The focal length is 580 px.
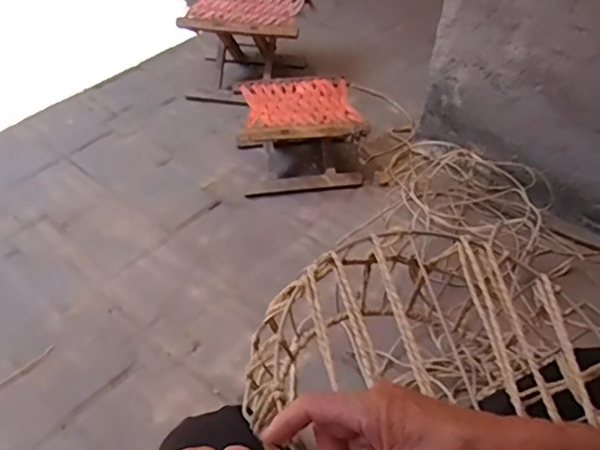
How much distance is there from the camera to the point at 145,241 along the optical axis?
127.8 centimetres

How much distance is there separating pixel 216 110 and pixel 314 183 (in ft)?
1.389

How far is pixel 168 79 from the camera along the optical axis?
5.931 ft

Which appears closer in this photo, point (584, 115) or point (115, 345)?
point (115, 345)

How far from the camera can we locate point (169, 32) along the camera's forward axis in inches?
80.10

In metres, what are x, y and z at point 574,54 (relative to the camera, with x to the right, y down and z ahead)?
(0.558, -0.348, 1.225)

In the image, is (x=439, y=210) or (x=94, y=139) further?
(x=94, y=139)

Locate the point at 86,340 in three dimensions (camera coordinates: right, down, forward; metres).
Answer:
(-0.402, 0.216, 1.067)

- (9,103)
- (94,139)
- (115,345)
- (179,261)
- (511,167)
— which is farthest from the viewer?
(9,103)

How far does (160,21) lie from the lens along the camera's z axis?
6.988ft

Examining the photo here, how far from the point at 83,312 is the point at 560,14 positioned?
1.112 m

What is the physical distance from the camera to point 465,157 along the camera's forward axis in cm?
143.4

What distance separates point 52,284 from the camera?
1.164 m

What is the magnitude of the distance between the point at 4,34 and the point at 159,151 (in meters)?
1.021

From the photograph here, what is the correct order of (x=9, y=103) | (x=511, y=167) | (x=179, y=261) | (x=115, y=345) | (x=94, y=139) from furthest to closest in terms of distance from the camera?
1. (x=9, y=103)
2. (x=94, y=139)
3. (x=511, y=167)
4. (x=179, y=261)
5. (x=115, y=345)

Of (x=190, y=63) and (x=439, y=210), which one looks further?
(x=190, y=63)

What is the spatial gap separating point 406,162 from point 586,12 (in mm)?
518

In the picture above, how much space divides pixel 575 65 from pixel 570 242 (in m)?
0.395

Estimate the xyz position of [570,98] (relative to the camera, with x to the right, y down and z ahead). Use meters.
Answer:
(0.579, -0.271, 1.287)

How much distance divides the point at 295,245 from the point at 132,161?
527 millimetres

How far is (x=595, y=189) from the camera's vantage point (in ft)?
4.428

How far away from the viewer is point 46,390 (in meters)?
0.988

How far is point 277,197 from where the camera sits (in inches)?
55.81
